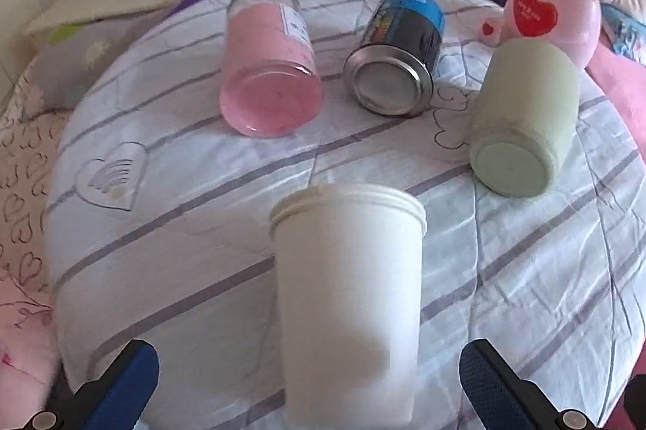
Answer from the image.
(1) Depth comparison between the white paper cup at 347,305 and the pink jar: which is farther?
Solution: I think the pink jar.
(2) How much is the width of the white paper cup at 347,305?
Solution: Somewhere near 2.3 in.
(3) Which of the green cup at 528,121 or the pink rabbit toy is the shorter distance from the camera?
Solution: That would be the green cup.
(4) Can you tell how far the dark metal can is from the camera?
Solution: Maybe 8.3 in.
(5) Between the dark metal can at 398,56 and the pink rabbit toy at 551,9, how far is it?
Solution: ~8.2 in
